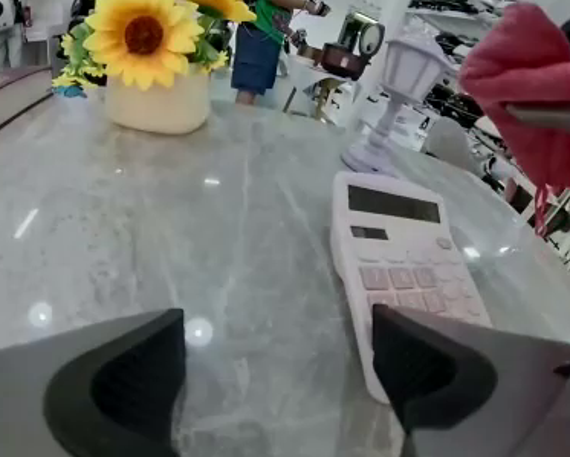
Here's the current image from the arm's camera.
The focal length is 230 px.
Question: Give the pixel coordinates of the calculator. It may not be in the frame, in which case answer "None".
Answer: (404, 254)

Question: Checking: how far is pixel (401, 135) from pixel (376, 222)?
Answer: The distance is about 2641 millimetres.

